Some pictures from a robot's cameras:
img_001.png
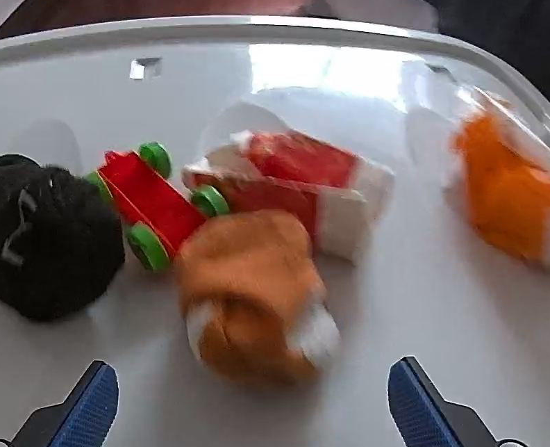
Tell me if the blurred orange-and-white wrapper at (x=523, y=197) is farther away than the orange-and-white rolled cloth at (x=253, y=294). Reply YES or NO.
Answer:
YES
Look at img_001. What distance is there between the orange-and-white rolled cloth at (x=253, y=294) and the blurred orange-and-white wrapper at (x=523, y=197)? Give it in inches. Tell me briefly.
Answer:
approx 5.7 inches
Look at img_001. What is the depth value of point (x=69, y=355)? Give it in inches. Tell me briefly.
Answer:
Estimated at 5.3 inches.
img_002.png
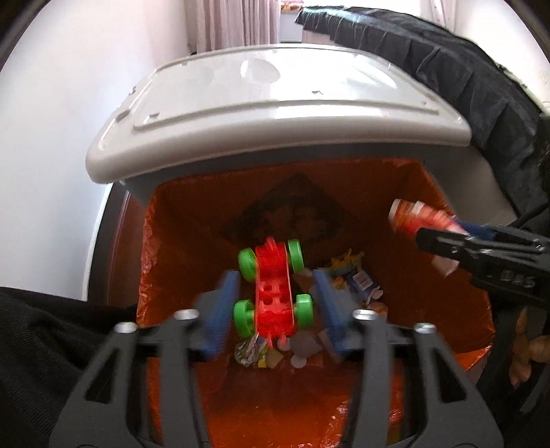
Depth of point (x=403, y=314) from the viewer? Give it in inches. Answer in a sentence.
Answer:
That's 11.8 inches.
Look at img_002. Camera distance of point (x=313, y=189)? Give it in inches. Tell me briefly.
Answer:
About 10.4 inches.
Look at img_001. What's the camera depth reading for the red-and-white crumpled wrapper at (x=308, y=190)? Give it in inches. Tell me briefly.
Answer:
About 6.4 inches from the camera.
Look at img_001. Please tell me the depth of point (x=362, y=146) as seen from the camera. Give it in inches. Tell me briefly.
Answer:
About 9.2 inches.
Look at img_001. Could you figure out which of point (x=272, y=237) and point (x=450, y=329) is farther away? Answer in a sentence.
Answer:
Point (x=450, y=329) lies farther out.
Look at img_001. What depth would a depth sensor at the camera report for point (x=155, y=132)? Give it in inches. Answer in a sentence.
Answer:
Its depth is about 8.8 inches.
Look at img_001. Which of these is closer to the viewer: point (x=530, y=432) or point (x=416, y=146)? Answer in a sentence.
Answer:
Point (x=530, y=432) sits closer.
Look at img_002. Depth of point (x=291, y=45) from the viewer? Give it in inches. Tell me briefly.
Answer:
Somewhere near 16.6 inches.
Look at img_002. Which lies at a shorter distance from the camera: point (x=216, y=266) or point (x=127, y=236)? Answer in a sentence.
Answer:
Point (x=216, y=266) is in front.
